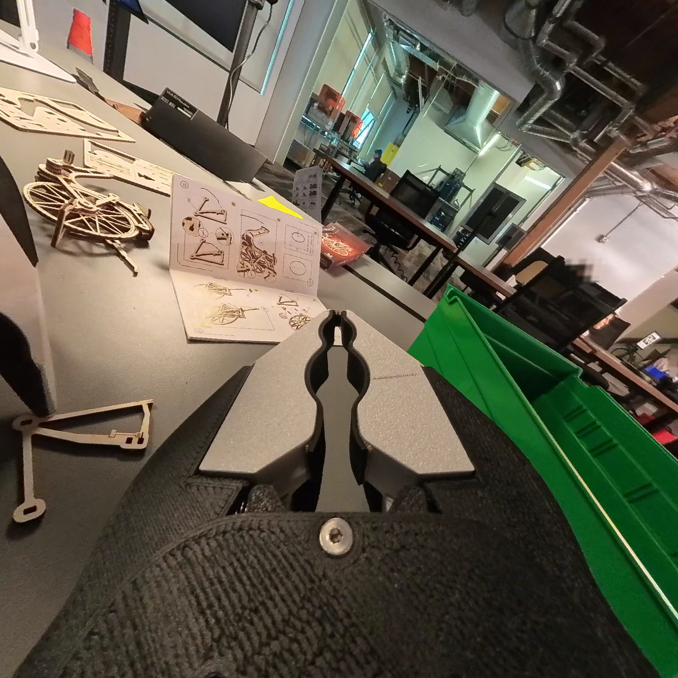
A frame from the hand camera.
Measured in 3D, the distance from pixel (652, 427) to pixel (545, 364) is 3.35 meters.
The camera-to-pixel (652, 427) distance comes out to 2.49 meters.
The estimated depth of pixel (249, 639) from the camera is 0.04 meters.
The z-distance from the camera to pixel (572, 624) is 0.04 meters.
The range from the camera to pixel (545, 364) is 0.35 meters.
